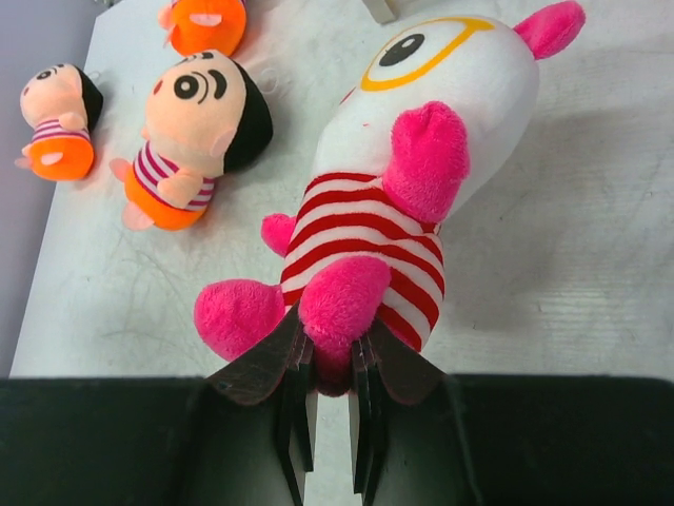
Input: Is point (x=451, y=347) located more distant from the camera compared to point (x=503, y=156)?
A. No
B. Yes
Output: B
Input: Let me check the distance from point (x=503, y=156) to point (x=172, y=369).
A. 7.3 inches
B. 14.5 inches
Output: B
Input: Am I right that point (x=349, y=287) is closer to the camera than point (x=172, y=369), or not?
A. Yes
B. No
Output: A
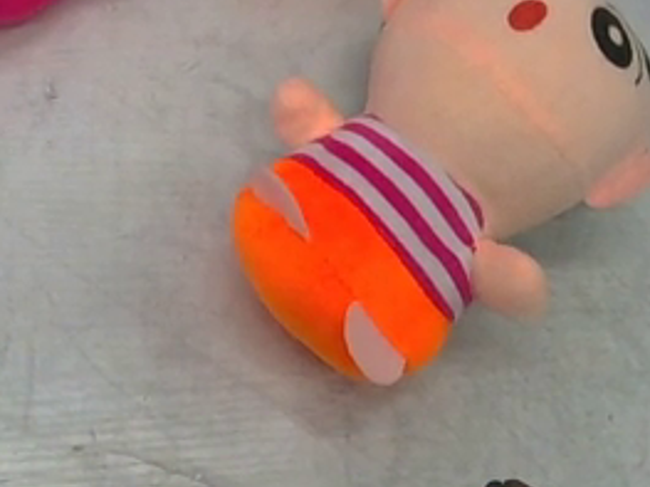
Input: Let me check the distance from point (x=285, y=339) to point (x=161, y=483).
A. 2.9 inches
B. 5.4 inches
Output: A
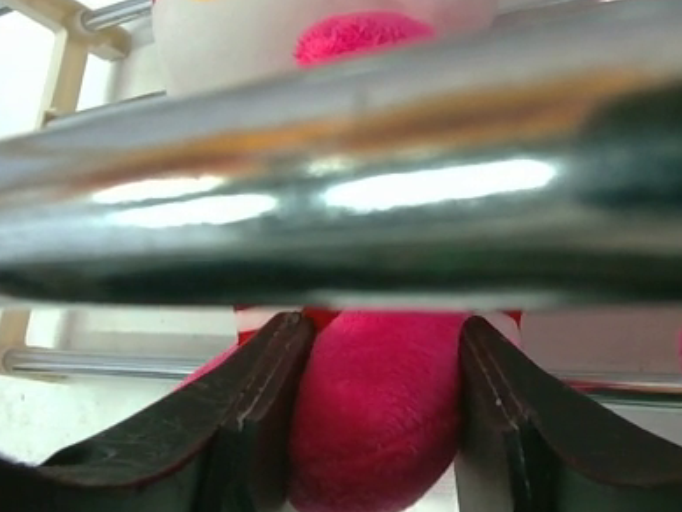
Input: Let me check the distance from point (x=248, y=484) to point (x=295, y=467).
A. 0.5 inches
B. 2.3 inches
C. 1.1 inches
Output: C
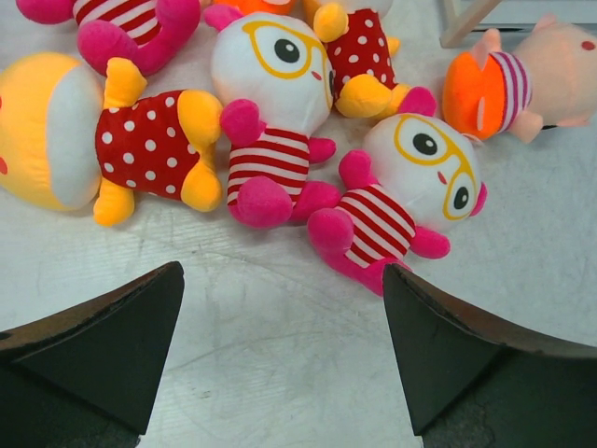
Input: Let me check the distance from point (x=437, y=151) to point (x=282, y=149).
A. 2.9 inches
B. 5.3 inches
Output: B
